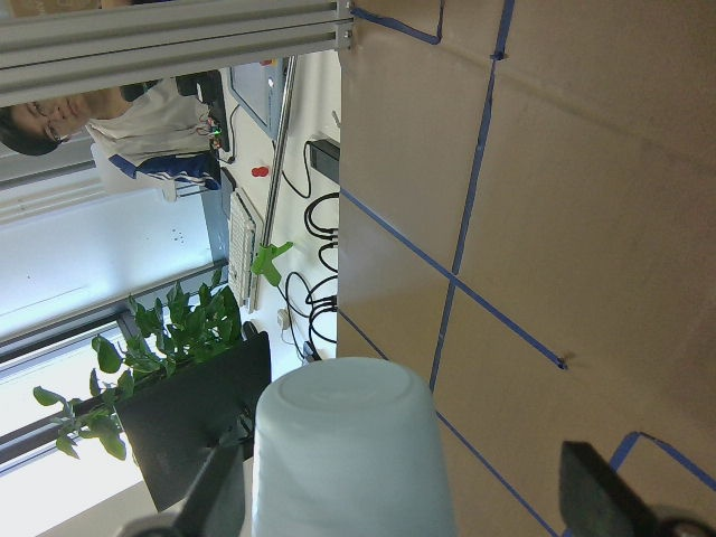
Estimate depth: pixel [243, 367].
=> about 1093 mm
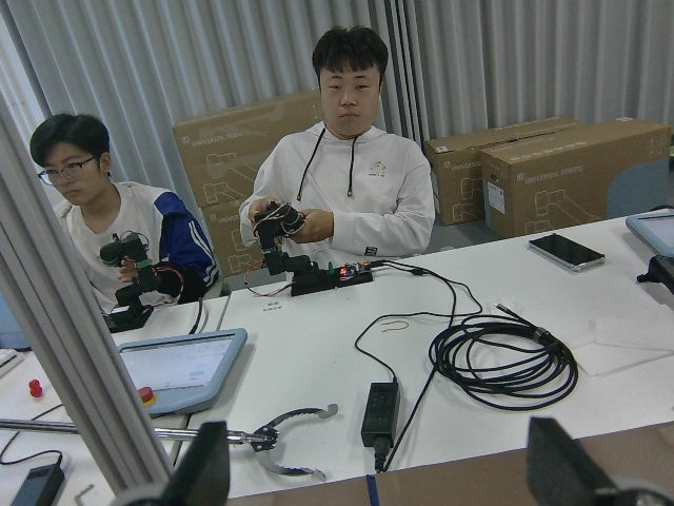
Estimate depth: pixel [524, 190].
=> about 2553 mm
